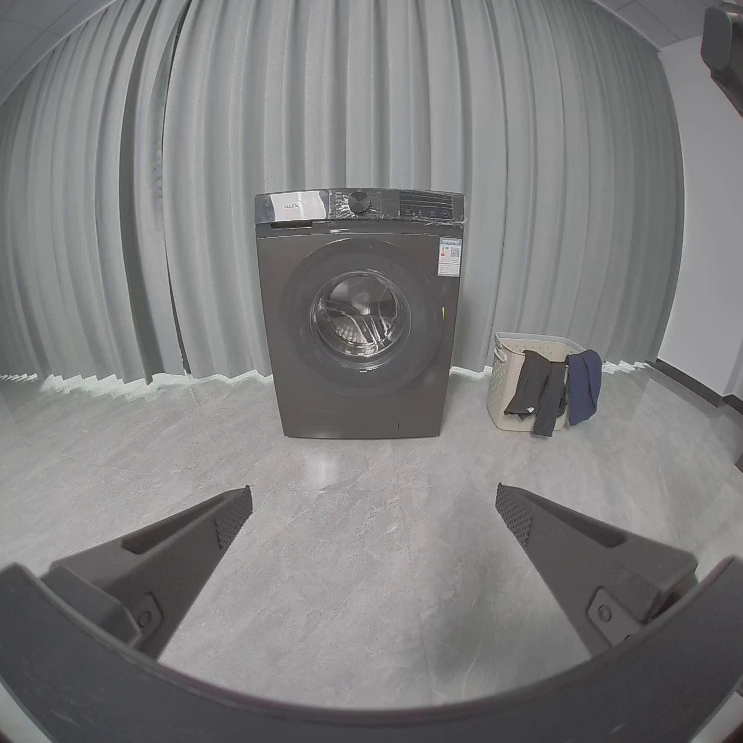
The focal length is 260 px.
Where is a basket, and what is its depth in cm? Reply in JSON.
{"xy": [504, 356], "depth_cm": 92.7}
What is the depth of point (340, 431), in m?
0.92
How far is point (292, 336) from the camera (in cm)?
75.0
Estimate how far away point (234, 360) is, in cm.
135.7
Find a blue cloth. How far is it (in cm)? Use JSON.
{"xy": [584, 380], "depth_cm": 79.1}
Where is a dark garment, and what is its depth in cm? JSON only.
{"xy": [541, 391], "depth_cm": 81.2}
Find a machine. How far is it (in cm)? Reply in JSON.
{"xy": [360, 270], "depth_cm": 68.8}
